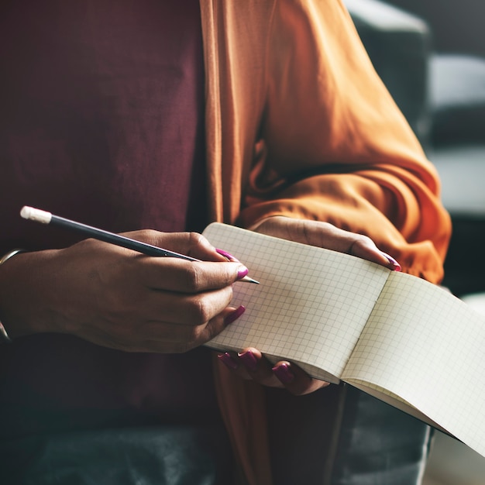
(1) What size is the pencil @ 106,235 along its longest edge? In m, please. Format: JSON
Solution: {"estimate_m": 0.17}
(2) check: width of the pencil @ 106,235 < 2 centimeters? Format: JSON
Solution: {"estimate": true}
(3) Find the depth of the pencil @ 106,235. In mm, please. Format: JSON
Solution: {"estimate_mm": 680}
